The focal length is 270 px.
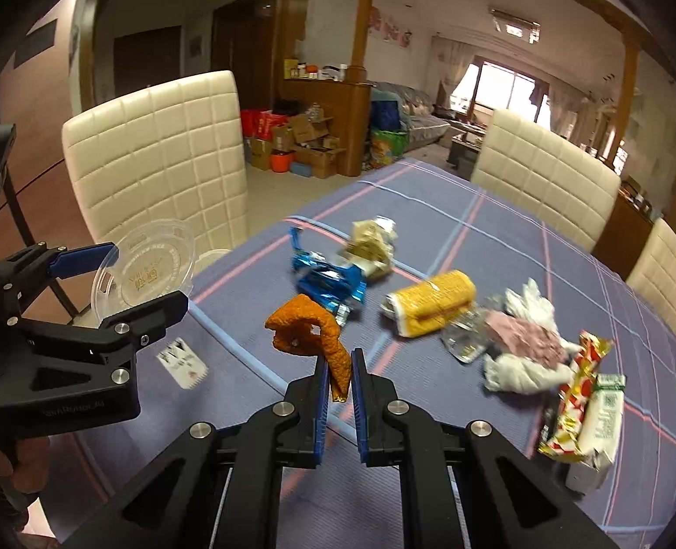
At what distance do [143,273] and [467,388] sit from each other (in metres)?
0.252

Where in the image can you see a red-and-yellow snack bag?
(575,399)

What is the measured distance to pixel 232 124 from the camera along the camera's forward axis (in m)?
0.497

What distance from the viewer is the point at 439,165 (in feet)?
9.631

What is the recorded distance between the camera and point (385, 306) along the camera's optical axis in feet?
0.691

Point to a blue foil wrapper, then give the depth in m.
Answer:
(329, 281), 0.217 m

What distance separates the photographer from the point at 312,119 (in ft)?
6.376

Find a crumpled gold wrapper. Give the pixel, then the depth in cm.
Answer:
(372, 246), 24.6 cm

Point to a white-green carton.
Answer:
[599, 425]

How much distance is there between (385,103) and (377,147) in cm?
49.8

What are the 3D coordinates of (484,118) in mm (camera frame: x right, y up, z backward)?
(3046, 3328, -4327)

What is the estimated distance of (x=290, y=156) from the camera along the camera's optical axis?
2219 millimetres

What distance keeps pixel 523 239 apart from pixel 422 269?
23.9 cm

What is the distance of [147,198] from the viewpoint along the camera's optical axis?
42.6 cm

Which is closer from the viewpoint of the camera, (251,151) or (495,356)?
(495,356)

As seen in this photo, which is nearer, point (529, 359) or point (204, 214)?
point (529, 359)

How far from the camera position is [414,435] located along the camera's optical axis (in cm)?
6.1

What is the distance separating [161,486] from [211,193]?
614mm

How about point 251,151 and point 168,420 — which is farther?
point 251,151

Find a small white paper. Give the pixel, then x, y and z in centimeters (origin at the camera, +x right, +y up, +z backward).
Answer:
(182,364), at (-11.8, -6.6, -17.1)

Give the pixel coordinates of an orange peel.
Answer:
(311, 331)

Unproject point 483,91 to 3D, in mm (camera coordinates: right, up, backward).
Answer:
(2958, 3822, -3977)

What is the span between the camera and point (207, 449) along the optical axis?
5.3 cm
